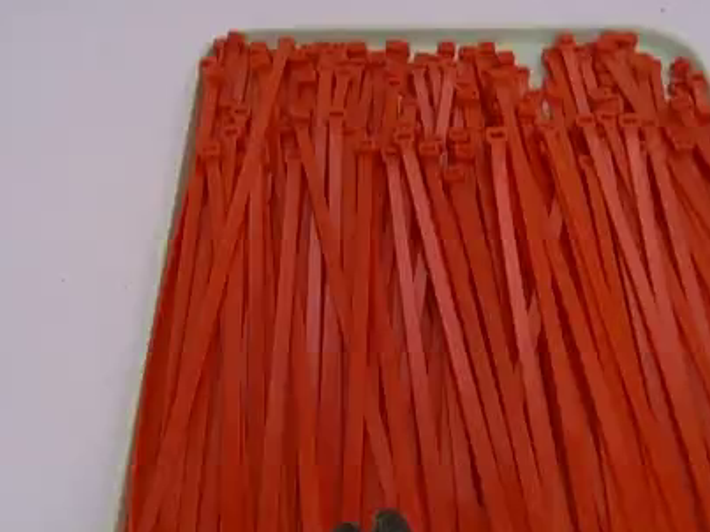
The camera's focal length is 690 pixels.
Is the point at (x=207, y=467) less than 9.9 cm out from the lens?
Nope
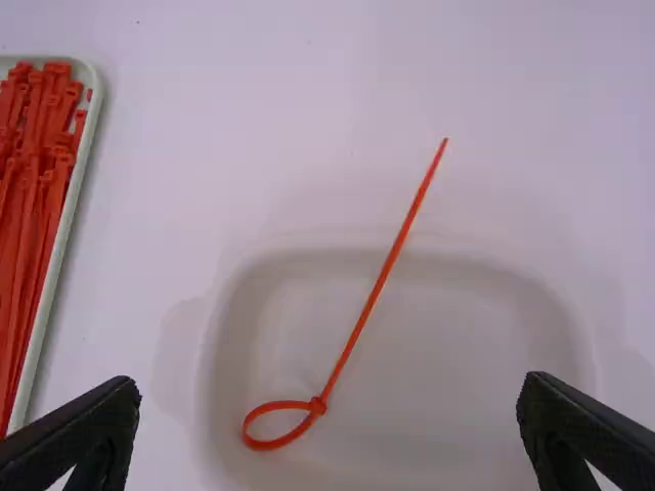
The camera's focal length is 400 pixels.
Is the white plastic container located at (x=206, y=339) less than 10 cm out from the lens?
Nope
